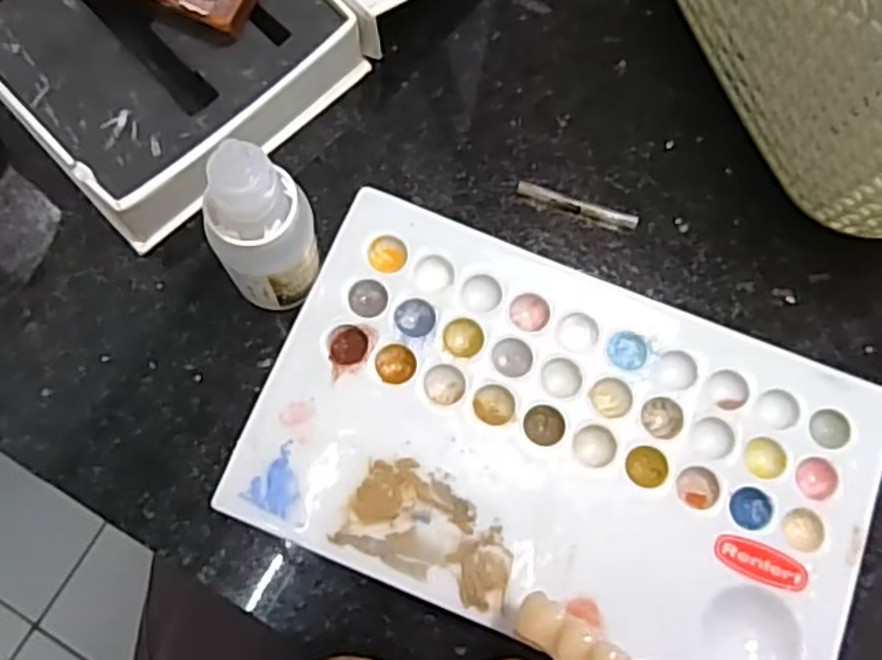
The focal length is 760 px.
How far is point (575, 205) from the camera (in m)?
0.219
